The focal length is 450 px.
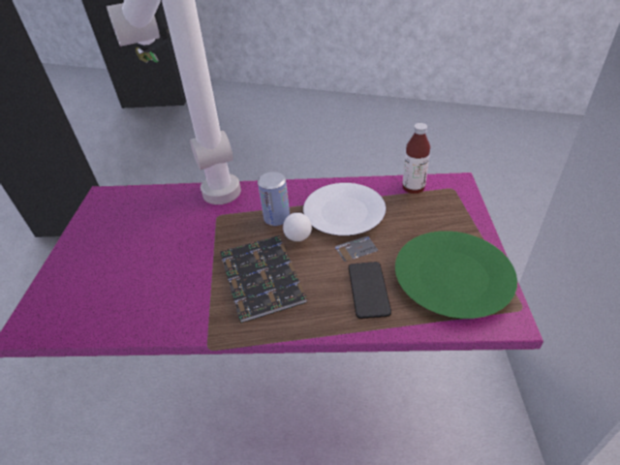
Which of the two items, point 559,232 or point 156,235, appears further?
point 559,232

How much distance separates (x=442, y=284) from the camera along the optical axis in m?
0.94

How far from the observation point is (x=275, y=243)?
3.434ft

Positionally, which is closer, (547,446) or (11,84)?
(547,446)

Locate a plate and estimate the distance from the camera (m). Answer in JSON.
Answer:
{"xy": [344, 208], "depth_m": 1.137}

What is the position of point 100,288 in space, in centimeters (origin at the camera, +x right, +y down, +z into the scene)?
(-46.6, 12.4, 99.2)

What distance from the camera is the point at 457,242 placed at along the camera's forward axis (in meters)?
1.01

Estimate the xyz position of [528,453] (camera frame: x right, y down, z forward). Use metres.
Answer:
(0.693, 0.703, 1.418)

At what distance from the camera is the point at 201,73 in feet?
3.13

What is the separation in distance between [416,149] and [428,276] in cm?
32.4

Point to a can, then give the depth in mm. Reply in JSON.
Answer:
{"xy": [273, 198], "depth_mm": 1046}

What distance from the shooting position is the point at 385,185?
1.21 meters

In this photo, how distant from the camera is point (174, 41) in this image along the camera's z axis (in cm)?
90.0

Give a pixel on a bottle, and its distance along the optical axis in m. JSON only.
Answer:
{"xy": [417, 161], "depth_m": 1.103}

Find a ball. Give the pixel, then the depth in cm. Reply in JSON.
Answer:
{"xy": [296, 227], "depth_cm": 101.8}

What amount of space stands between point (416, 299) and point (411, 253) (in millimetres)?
136

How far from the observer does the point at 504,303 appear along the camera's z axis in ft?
2.86

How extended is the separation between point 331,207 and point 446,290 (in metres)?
0.36

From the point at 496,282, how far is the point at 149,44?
3.122 ft

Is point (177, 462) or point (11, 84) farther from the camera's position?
point (11, 84)

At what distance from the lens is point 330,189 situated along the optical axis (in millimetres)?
1184
